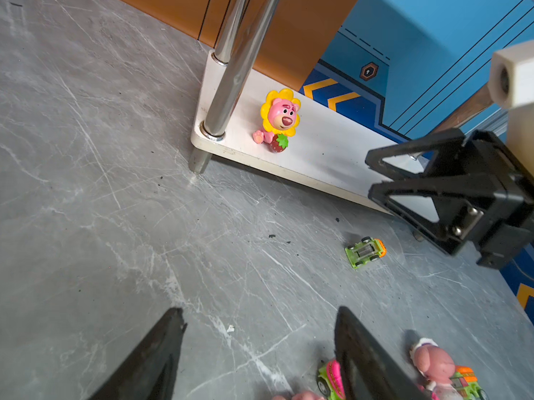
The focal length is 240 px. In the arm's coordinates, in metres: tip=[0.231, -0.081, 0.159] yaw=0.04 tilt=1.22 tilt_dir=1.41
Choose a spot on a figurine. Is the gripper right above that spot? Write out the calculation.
Figurine: pixel (280, 108)
Going straight down, the gripper lands at: (165, 365)
Offset right in the image: about 0.051 m
Offset up in the image: about 0.220 m
Image right, in the arm's axes = (cos(yaw), sin(yaw)) = (cos(0.04), sin(0.04)) = (0.999, 0.040)
Image up, in the arm's axes = (-sin(yaw), cos(yaw)) = (-0.040, 0.999)
Move = offset right * image right + offset up * image up = 0.051 * (0.999, 0.040) + 0.220 * (-0.040, 0.999) = (0.042, 0.222) m
Target = tip + move = (0.231, -0.081) + (0.042, 0.222) = (0.273, 0.141) m
Length of the move = sqrt(0.042^2 + 0.222^2) = 0.226 m
Lined up (within 0.02 m)? 0.226 >= 0.02, so no
